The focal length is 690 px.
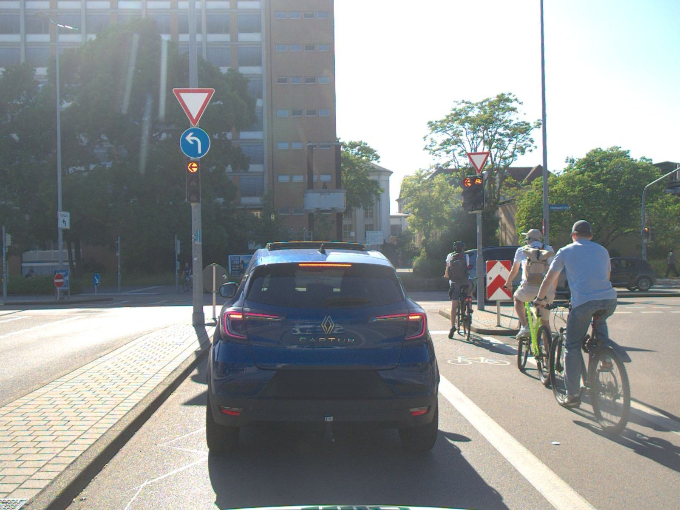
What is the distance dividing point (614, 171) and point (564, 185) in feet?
10.1

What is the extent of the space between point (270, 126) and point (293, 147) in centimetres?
344

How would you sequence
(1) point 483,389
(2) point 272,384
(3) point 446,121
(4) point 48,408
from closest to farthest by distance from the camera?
1. (2) point 272,384
2. (4) point 48,408
3. (1) point 483,389
4. (3) point 446,121

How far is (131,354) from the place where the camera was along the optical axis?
9.55m

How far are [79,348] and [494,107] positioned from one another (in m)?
60.6

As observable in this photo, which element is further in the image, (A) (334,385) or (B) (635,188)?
(B) (635,188)

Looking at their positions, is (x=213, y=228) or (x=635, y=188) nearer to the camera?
(x=635, y=188)

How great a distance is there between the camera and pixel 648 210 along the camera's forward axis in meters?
46.5

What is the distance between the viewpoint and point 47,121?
50.8 m

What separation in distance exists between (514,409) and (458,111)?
62.7 meters

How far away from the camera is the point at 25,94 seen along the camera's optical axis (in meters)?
49.6

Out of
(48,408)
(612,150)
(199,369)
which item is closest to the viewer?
(48,408)

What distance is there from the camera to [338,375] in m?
4.89

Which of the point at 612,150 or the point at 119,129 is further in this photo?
the point at 119,129

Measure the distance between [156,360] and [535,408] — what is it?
4.84 meters

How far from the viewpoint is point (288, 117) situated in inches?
3127

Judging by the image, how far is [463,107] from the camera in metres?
67.2

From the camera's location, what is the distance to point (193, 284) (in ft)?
142

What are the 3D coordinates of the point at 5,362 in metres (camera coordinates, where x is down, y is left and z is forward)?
(1.50, 4.87, 9.88)

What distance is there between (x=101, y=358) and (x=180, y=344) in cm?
172

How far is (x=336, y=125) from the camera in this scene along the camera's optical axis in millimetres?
79857

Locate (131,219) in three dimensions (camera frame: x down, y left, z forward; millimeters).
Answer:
(-2433, 15182, 49548)

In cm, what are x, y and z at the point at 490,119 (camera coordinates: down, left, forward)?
(-1222, -1421, 6532)
